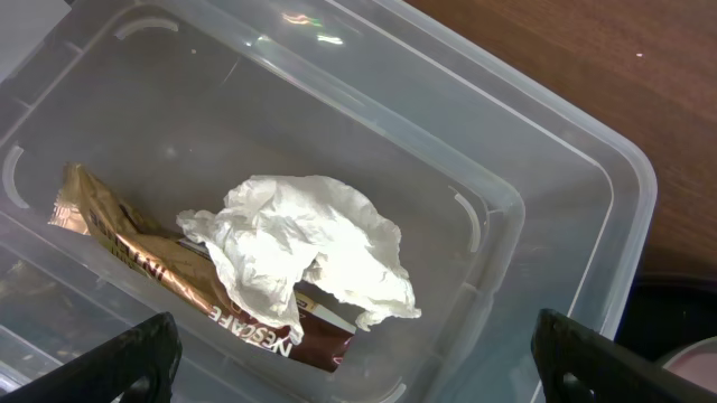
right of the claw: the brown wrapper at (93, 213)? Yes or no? No.
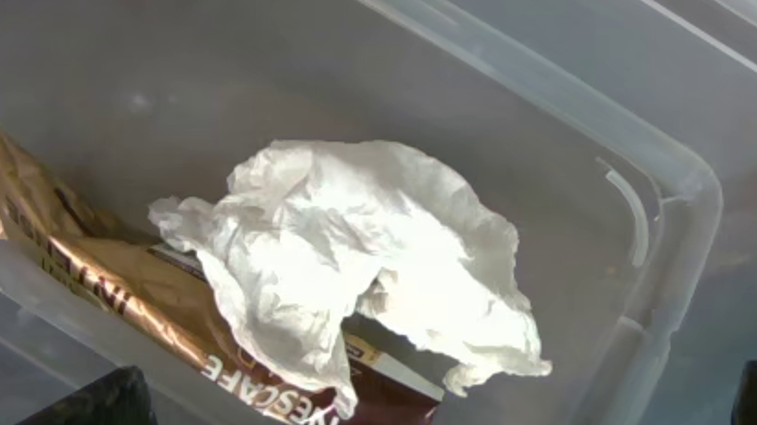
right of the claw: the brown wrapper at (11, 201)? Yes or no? No.
